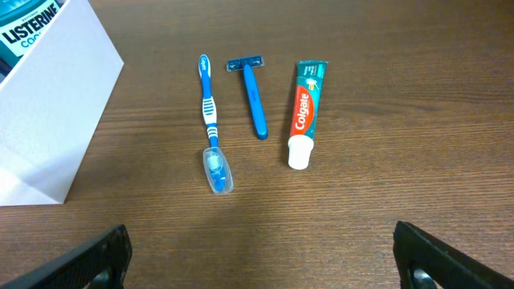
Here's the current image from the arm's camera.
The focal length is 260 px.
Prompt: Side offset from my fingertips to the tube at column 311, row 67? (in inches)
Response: right by 2.4 inches

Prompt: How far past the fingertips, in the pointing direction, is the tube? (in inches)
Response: around 8.7 inches

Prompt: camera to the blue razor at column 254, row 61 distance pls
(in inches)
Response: around 11.9 inches

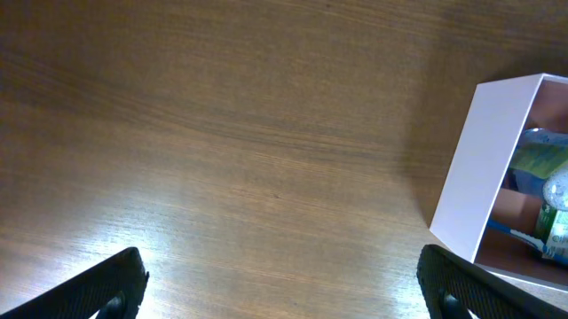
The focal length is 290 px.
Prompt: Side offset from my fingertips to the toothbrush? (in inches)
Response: right by 12.2 inches

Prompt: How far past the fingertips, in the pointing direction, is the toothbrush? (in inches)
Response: around 7.6 inches

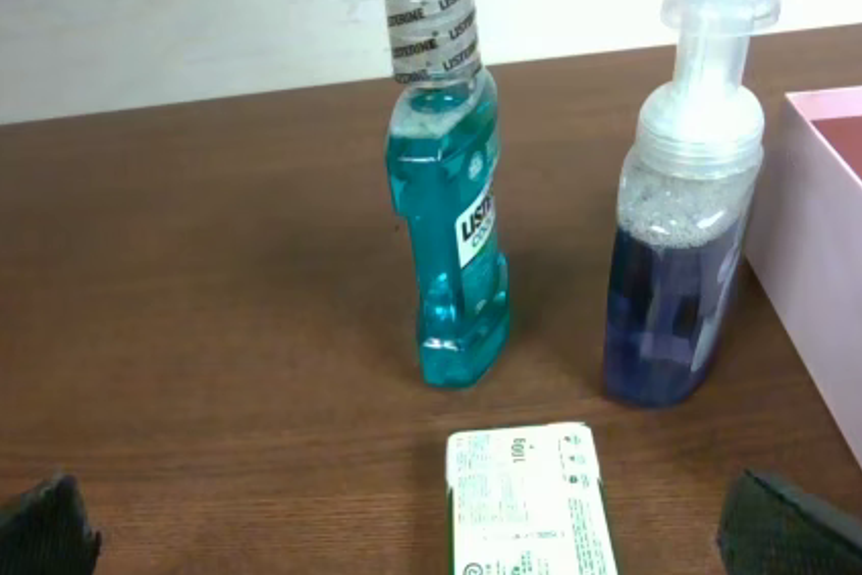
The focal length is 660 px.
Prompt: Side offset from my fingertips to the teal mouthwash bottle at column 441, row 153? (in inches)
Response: right by 0.4 inches

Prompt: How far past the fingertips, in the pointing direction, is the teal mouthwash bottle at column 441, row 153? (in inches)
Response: around 6.3 inches

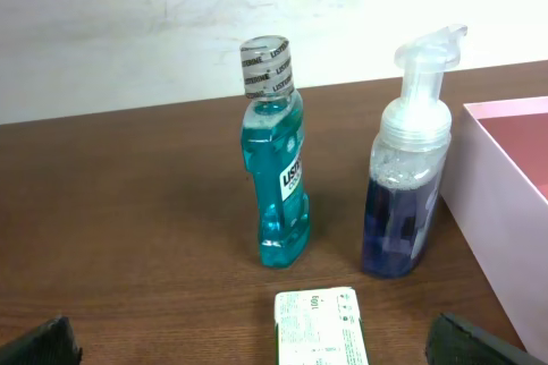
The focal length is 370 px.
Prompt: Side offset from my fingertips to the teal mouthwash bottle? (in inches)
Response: right by 0.4 inches

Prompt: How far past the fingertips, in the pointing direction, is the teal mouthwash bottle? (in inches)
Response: around 6.3 inches

